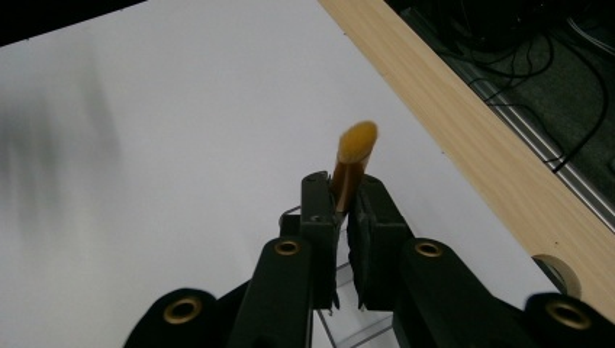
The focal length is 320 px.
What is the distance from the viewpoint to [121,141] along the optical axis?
348 mm

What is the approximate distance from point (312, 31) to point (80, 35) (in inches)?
12.33

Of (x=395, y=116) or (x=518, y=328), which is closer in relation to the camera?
(x=518, y=328)

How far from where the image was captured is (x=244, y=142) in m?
0.340

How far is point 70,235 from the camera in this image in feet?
0.992

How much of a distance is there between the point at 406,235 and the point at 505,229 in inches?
10.64

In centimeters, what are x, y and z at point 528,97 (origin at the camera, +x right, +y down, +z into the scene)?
(92.5, -31.8, 130.6)

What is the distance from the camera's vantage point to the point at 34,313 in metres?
0.272

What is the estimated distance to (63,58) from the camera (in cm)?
40.5

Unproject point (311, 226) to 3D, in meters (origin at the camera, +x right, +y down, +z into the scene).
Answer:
(0.001, 0.013, 0.079)

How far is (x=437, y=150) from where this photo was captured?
330 millimetres

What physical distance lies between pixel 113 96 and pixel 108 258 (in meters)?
0.198

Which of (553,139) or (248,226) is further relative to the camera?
(553,139)

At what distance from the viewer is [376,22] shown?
1.473 ft

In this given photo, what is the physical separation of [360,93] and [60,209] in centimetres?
33.9

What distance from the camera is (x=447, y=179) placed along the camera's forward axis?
315 millimetres

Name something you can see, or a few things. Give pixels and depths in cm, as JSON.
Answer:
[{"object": "wooden strip", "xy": [470, 138], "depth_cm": 36.2}]

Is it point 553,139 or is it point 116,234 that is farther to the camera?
point 553,139
